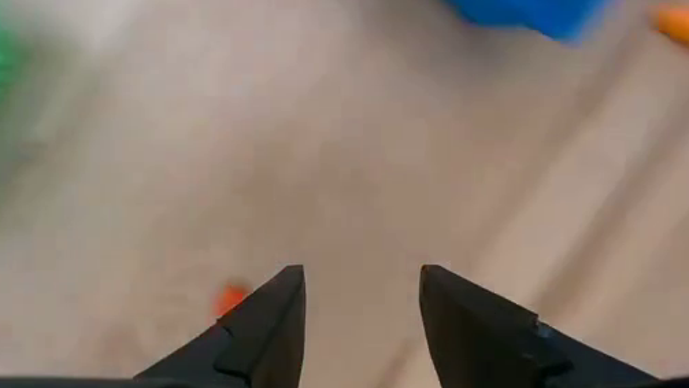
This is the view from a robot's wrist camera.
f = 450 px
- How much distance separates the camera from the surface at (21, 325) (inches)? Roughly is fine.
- 7 inches
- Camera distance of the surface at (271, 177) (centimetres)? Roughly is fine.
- 19 centimetres
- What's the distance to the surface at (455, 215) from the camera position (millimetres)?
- 217 millimetres
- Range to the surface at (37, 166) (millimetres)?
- 172 millimetres
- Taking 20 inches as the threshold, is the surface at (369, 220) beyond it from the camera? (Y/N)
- N
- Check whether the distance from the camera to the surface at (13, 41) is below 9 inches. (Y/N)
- Y
